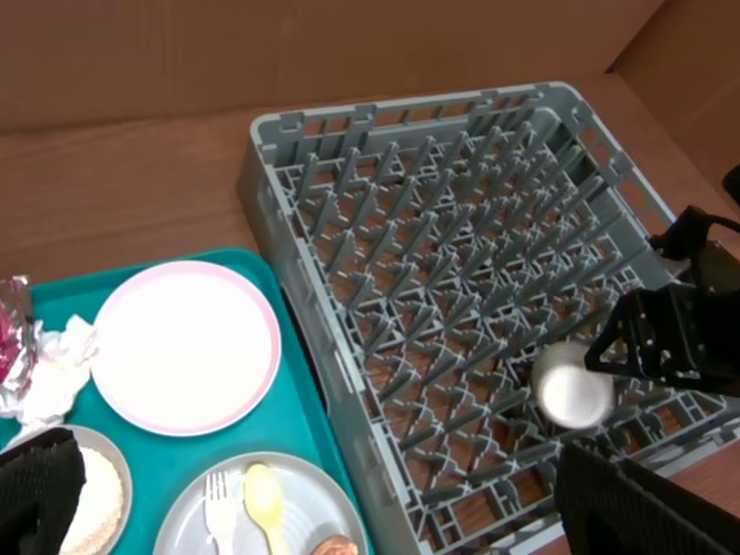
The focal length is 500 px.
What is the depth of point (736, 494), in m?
0.573
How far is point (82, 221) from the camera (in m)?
0.567
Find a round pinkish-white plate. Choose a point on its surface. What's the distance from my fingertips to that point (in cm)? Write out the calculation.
Where the fingertips would meet: at (315, 456), depth ≈ 9.5 cm
Round pinkish-white plate: at (187, 322), depth ≈ 52.7 cm
Ahead = object depth − fingertip depth = 52.7 − 9.5 = 43.2 cm
Right of the fingertips ≈ -13.9 cm
Down from the fingertips ≈ 1.3 cm
Total distance = √(ahead² + right² + down²) = √(43.2² + (-13.9)² + 1.3²) = 45.4 cm
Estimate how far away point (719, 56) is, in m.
0.795
